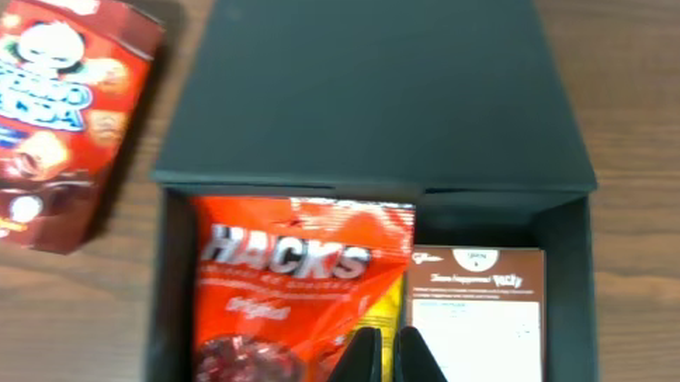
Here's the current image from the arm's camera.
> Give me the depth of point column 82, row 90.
25.9 cm
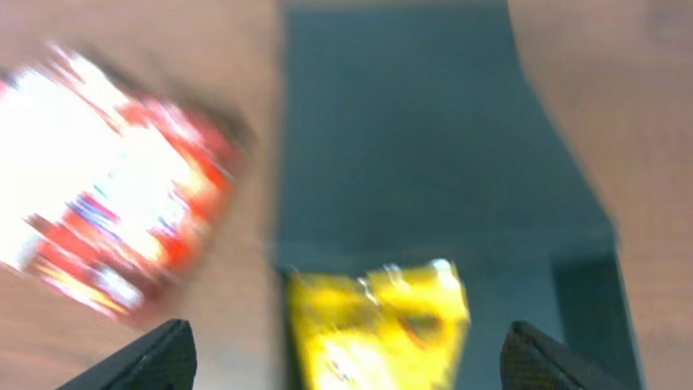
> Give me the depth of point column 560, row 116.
33.2 cm
